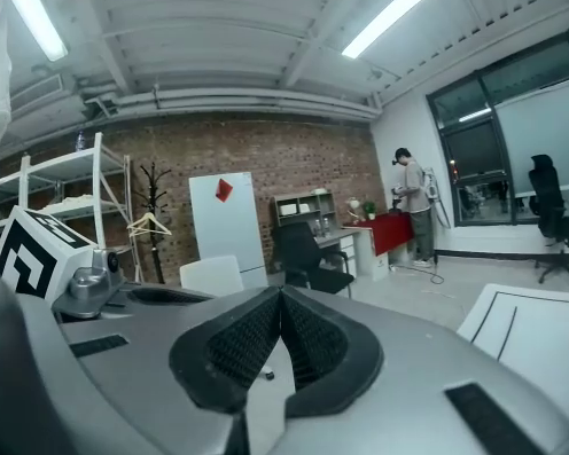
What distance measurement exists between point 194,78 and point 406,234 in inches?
137.17

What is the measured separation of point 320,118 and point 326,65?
823mm

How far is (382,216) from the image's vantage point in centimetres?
260.3

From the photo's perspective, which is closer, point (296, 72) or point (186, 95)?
point (186, 95)

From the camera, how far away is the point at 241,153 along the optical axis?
6.382ft

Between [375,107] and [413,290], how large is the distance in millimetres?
2847

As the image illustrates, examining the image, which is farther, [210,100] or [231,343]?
[210,100]

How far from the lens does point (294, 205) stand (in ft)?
6.854

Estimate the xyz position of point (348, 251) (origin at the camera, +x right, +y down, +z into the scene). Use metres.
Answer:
(0.785, 0.308, 2.099)

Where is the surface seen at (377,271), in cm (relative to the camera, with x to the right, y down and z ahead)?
(120.4, 58.6, 211.0)

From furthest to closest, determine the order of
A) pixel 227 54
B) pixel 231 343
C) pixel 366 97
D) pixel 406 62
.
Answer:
pixel 366 97
pixel 406 62
pixel 227 54
pixel 231 343

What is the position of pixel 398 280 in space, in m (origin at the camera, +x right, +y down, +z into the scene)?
(1.426, 0.694, 1.967)

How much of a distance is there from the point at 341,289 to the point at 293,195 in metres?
1.215

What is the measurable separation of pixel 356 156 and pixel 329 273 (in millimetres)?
2045

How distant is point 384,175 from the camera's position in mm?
2836

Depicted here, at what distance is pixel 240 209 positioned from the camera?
4.545 feet

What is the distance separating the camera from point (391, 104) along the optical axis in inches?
89.17

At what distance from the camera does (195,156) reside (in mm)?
1745

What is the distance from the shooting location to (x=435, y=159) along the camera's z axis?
1985mm

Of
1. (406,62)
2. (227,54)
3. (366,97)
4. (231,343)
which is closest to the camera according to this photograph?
(231,343)

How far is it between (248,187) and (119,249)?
4.368 feet

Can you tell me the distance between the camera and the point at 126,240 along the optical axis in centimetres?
149.5
